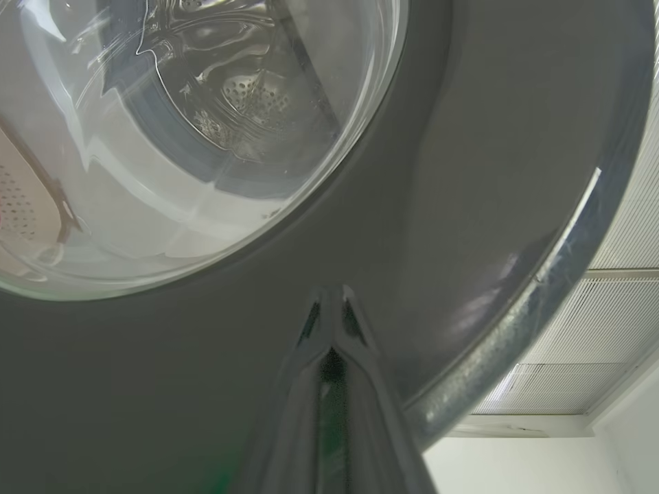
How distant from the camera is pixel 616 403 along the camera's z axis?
229.2cm

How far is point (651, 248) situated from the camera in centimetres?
154.1

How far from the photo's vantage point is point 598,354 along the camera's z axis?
2117 mm

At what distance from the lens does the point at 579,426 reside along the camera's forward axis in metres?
2.533

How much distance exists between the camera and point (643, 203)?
138.4cm

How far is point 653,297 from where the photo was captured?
69.11 inches

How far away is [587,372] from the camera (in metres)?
2.249
